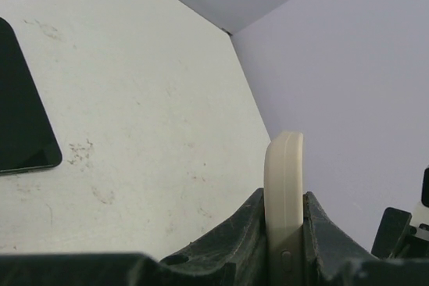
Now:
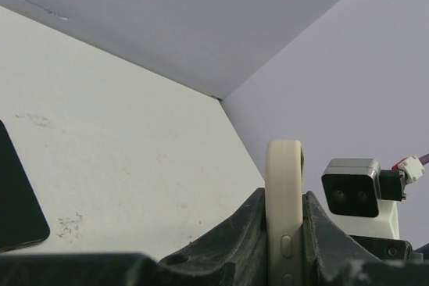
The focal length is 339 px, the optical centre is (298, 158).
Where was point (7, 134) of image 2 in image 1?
[16, 40]
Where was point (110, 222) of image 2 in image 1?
[120, 153]
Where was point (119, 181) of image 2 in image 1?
[130, 111]
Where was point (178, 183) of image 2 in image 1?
[186, 120]
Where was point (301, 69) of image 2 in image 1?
[321, 18]
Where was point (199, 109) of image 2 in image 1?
[210, 42]
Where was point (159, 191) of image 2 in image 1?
[167, 127]
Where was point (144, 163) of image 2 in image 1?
[154, 94]
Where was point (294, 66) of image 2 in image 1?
[314, 13]
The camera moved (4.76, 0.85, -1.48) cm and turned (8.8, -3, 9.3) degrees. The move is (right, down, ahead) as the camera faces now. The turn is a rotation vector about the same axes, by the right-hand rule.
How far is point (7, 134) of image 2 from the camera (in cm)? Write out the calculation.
Same point in image 1: (16, 40)
Lens distortion: too large to triangulate
Estimated depth ~ 34.4 cm
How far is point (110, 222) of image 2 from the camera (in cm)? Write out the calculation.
Same point in image 1: (120, 153)
Lens distortion: small
With the camera's turn undone = (120, 153) rotated by (-8.8, 3, -9.3) degrees = (145, 232)
Parallax in x = 145 - 110 = 35 px
Pixels from centre = 145 - 298 = -153 px
Depth = (focal length * move right - pixels from centre * move ahead) / parallax = (339 * 4.76 - (-153) * (-1.48)) / 35 = (1613.64 - 226.44) / 35 = 1387.2 / 35 = 39.6 cm
